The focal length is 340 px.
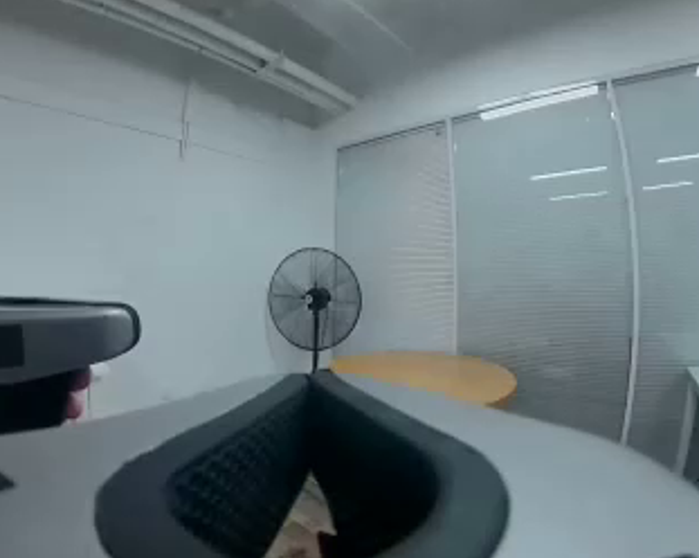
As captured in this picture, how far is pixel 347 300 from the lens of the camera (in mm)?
2928

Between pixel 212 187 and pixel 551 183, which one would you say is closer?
pixel 551 183

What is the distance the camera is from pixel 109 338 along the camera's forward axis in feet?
0.453

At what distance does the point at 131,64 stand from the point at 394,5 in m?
2.316

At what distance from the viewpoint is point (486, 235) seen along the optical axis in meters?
2.230

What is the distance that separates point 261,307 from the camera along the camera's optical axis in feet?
8.911

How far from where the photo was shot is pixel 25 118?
4.306 ft

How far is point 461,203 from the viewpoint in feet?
7.629

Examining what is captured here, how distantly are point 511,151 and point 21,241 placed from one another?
3068 mm

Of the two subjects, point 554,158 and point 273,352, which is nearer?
point 554,158

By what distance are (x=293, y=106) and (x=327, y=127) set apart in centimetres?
39.5

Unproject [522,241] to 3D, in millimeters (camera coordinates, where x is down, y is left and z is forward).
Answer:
(-206, -1101, 2086)

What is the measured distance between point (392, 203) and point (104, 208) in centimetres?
208.9

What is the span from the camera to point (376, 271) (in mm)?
2811

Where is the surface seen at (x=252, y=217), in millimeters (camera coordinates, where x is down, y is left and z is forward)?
(-479, 765, 2597)

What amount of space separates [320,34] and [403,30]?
0.861 m

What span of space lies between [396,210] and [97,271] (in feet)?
7.136

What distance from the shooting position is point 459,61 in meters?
2.213

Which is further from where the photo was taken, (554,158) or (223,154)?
(223,154)

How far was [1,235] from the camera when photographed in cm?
131.7

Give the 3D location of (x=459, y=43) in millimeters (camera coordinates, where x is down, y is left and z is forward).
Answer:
(-1741, -898, 2187)
